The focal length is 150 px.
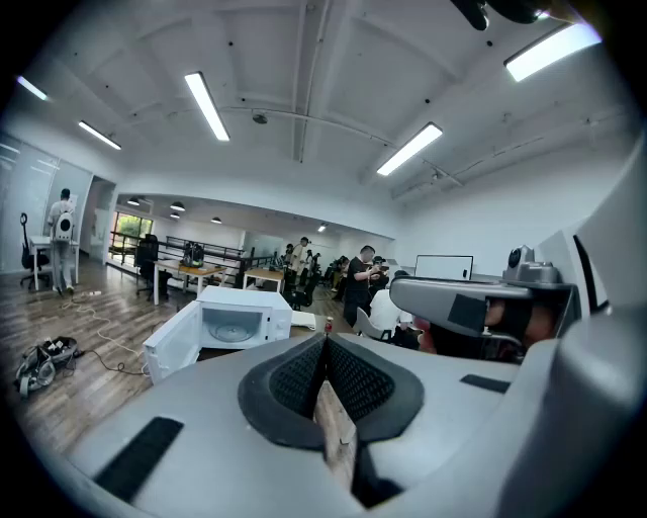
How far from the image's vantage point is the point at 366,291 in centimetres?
211.2

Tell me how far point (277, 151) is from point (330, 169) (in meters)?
1.245

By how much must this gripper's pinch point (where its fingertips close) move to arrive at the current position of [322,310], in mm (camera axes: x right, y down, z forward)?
(-34, 1242, 3550)

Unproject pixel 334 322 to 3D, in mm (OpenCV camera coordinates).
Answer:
(88, 561, 1266)

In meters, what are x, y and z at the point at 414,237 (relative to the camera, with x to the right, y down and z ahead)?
(2.049, -0.465, 3.128)

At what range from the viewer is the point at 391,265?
364.2cm

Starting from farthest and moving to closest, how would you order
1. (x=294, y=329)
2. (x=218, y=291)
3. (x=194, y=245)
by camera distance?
(x=194, y=245), (x=294, y=329), (x=218, y=291)

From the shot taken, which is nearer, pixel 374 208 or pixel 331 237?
pixel 374 208

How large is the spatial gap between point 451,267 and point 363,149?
8.475 ft

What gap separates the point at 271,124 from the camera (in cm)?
215.4

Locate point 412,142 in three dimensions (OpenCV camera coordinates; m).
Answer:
(1.062, -1.385, 1.411)

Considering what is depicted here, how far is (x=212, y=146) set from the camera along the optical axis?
2524mm

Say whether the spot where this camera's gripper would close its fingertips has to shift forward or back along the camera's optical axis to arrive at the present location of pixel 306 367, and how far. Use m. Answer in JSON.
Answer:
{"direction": "back", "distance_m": 0.033}

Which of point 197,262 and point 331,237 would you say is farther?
point 331,237

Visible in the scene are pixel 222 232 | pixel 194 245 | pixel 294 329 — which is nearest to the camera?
pixel 294 329

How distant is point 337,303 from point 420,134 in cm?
429.5

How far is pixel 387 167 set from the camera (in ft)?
6.637

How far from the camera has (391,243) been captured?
12.089ft

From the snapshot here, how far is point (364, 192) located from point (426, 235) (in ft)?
5.496

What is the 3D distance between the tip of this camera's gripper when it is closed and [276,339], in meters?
0.712

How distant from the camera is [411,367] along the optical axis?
0.171 ft

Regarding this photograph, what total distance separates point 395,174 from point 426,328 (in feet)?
11.896

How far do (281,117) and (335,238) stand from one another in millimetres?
4021

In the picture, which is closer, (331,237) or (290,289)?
(290,289)

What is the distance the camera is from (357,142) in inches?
89.92

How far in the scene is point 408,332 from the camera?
5.263 ft

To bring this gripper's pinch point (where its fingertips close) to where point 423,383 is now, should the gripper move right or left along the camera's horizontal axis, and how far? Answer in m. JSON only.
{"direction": "right", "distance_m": 0.029}
